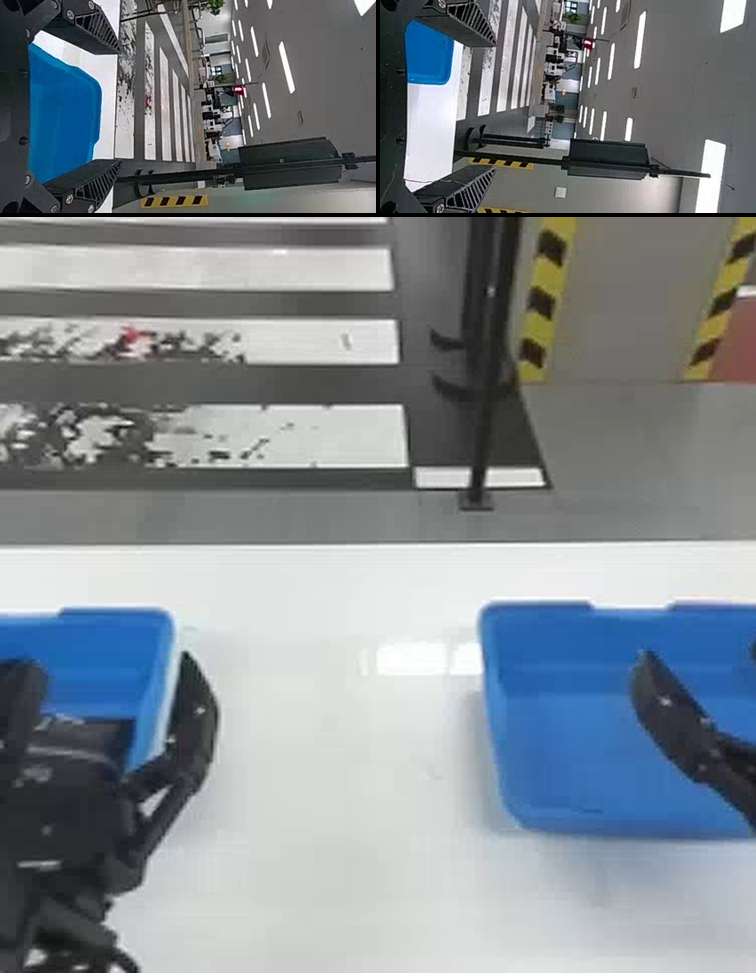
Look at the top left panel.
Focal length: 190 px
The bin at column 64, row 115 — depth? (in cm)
36.1
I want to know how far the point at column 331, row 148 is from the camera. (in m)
1.445
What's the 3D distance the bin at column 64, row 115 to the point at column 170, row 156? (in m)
3.453
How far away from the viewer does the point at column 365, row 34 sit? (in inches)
81.4
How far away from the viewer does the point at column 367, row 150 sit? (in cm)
215.6
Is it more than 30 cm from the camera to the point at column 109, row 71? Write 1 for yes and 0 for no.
1
